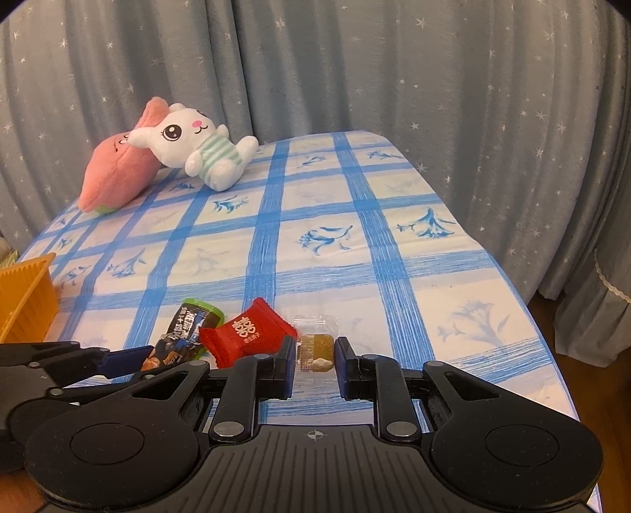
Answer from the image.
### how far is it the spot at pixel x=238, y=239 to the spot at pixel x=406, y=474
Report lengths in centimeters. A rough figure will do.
Straight line: 31 cm.

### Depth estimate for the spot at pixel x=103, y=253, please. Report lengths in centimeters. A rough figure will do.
35 cm from the camera.

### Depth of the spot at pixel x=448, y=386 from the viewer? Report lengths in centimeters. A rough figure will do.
Looks like 7 cm.

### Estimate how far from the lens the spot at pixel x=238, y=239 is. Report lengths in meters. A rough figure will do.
Depth: 0.32 m.

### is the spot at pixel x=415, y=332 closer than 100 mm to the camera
no

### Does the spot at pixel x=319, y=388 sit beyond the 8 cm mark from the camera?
yes

